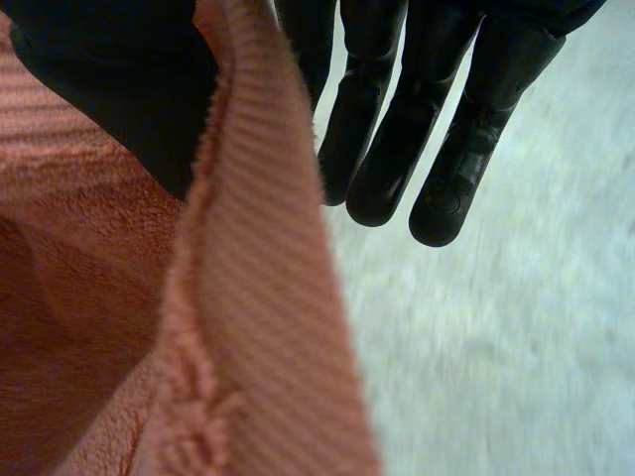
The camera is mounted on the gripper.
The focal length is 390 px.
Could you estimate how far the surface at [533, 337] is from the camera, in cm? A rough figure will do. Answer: Around 57 cm.
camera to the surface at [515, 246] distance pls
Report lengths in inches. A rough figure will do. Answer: I'd estimate 25 in.
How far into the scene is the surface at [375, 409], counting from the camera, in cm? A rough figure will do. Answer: The camera is 56 cm from the surface at [375, 409].
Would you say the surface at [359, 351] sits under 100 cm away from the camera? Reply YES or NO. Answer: YES
